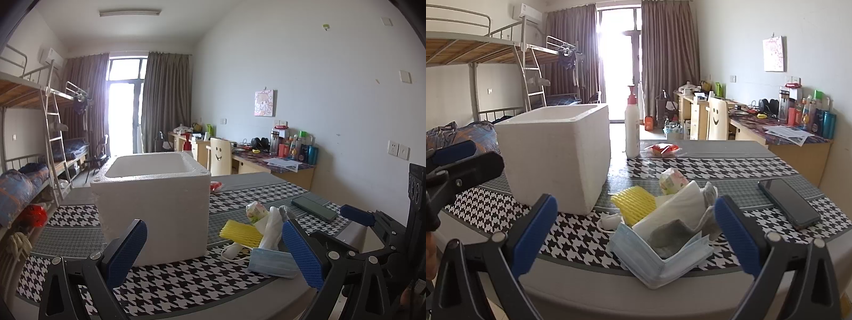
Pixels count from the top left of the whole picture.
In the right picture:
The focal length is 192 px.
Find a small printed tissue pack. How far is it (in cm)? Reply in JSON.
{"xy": [672, 179], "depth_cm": 29.9}
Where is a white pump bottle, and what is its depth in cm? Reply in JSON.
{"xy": [631, 128], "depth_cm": 51.4}
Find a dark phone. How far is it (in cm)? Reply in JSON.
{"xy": [788, 202], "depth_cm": 26.4}
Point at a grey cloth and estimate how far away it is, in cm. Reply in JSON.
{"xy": [666, 236], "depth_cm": 21.6}
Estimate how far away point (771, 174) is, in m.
0.41
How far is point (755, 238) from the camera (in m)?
0.06
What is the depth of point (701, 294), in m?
0.15
